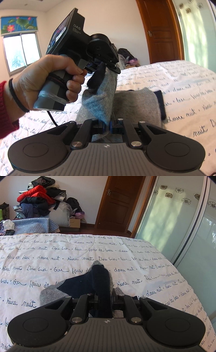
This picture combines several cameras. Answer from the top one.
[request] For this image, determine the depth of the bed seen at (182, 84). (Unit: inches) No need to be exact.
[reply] 11in
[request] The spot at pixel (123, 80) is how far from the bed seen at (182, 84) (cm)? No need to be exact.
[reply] 26cm
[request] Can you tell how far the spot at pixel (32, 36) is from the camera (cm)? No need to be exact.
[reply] 188cm
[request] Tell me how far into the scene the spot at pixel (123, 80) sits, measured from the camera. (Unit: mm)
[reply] 459mm
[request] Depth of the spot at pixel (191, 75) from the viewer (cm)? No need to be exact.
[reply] 32cm
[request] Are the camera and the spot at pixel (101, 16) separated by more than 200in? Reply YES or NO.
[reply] NO
